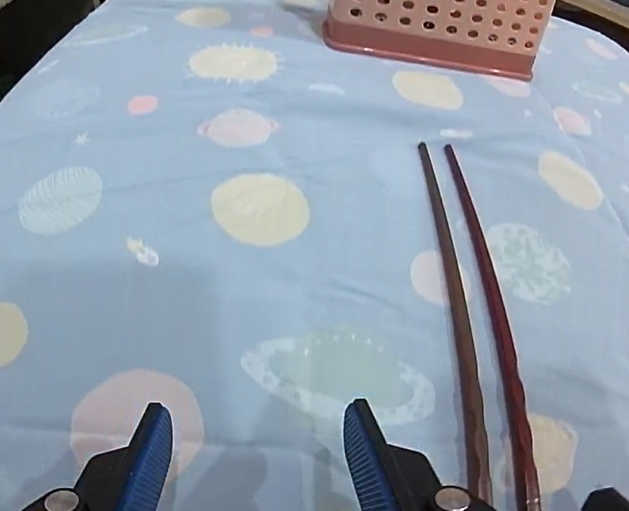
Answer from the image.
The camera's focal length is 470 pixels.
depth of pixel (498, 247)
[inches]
8.8in.
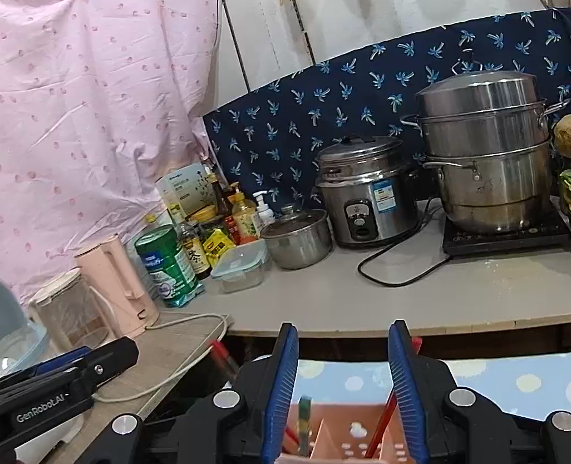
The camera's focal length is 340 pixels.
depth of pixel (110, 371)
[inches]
6.7in.
